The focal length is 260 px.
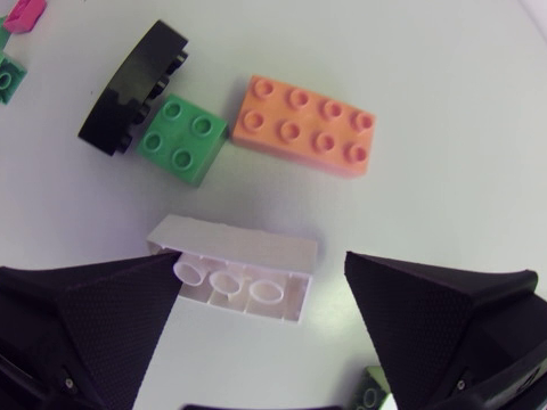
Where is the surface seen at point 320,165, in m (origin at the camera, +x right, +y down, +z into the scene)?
(0.022, -0.018, 0.118)

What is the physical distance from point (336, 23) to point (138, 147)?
0.139 meters

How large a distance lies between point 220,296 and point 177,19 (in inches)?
6.15

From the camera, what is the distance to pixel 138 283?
70 millimetres

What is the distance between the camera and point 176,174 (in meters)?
0.102

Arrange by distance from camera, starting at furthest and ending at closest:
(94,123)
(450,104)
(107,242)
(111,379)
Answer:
1. (450,104)
2. (107,242)
3. (94,123)
4. (111,379)

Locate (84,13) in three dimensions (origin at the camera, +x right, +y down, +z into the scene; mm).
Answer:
(-140, -139, 112)

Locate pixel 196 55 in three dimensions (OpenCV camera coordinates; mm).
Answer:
(-43, -83, 123)

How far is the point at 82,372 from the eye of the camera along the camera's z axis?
0.040 metres

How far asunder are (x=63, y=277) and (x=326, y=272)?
11.6 centimetres

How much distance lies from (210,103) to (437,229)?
152 mm

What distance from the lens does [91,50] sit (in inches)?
4.49

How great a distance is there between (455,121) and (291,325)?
0.555ft

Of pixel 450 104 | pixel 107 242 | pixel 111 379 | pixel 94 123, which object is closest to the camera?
pixel 111 379

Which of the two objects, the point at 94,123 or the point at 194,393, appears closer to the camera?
the point at 94,123

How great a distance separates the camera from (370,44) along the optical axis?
135 mm

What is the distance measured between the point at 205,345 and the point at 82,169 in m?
0.118

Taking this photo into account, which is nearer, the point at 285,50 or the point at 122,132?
the point at 122,132

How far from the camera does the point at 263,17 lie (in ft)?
0.417

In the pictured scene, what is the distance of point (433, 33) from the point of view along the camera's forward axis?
142mm

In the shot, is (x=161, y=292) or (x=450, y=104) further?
(x=450, y=104)

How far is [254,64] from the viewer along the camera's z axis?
12.6cm

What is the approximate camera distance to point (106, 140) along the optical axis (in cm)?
8.8
